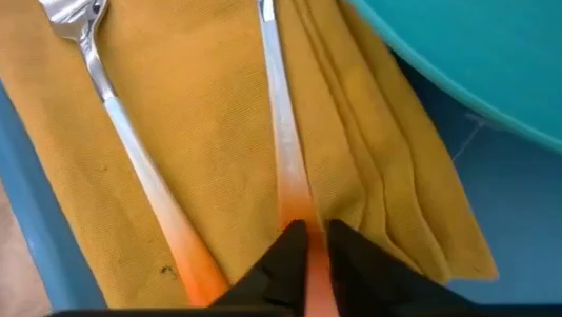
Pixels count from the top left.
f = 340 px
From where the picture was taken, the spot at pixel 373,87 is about 4.4 in away.
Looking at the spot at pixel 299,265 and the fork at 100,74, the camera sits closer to the spot at pixel 299,265.
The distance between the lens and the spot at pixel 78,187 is 4.8 in.
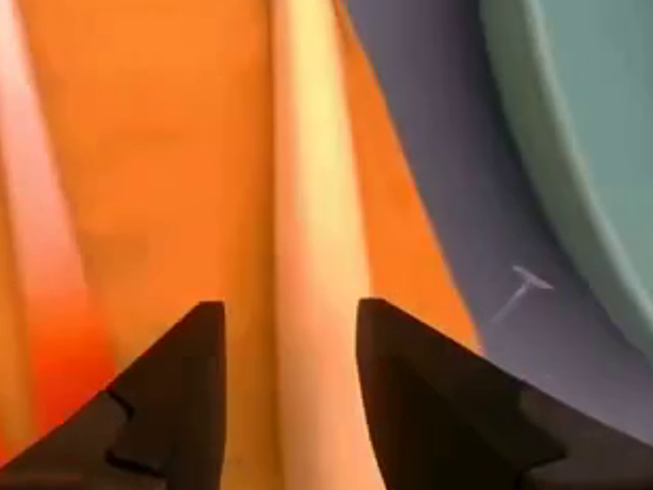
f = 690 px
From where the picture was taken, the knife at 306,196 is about 4.7 in away.
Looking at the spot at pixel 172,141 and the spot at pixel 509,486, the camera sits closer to the spot at pixel 509,486.
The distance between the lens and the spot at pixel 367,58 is 5.5 in.
